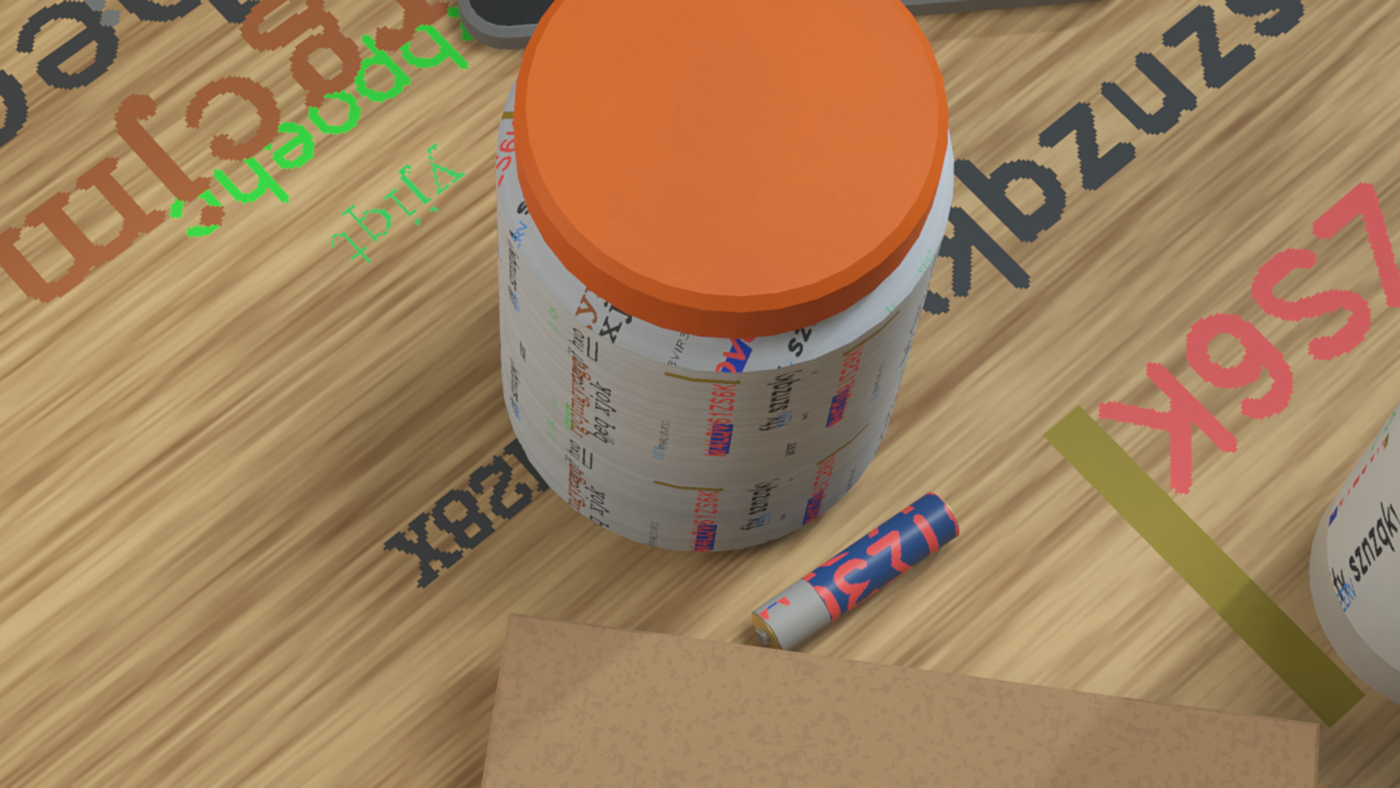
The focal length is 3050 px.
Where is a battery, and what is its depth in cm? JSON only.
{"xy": [855, 573], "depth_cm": 59.3}
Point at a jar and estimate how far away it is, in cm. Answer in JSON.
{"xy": [715, 255], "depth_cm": 50.0}
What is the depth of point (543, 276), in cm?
51.8
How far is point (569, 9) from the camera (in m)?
0.516
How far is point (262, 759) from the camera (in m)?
0.584
